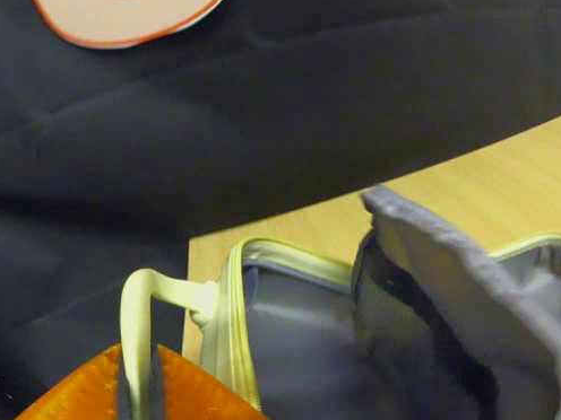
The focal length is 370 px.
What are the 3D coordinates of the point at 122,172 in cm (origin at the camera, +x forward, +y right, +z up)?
(51.9, -24.3, 6.7)

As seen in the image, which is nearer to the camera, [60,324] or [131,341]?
[131,341]

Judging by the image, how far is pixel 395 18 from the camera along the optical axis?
19.20 inches

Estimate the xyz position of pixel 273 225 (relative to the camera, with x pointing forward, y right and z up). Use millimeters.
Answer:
(600, -11, -28)

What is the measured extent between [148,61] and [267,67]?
16.9 cm

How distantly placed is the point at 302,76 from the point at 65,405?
1.726 feet

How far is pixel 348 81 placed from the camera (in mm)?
532

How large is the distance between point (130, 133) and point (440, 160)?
1.897 ft

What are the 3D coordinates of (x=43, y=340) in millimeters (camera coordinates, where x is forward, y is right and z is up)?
(495, -388, -275)

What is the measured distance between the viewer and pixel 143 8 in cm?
38.1

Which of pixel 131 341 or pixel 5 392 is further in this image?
pixel 5 392

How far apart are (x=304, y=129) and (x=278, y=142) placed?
0.160 ft

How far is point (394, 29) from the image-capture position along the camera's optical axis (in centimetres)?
49.9

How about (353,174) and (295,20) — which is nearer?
(295,20)

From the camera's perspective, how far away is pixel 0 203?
44.7 cm

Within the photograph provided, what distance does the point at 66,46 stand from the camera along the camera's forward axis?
0.379 meters

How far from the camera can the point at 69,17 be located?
355 millimetres

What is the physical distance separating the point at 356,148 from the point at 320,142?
0.234ft

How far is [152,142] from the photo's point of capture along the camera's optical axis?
50.5 cm

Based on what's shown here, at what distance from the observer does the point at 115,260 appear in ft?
1.892

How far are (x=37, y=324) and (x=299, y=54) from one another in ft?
2.146
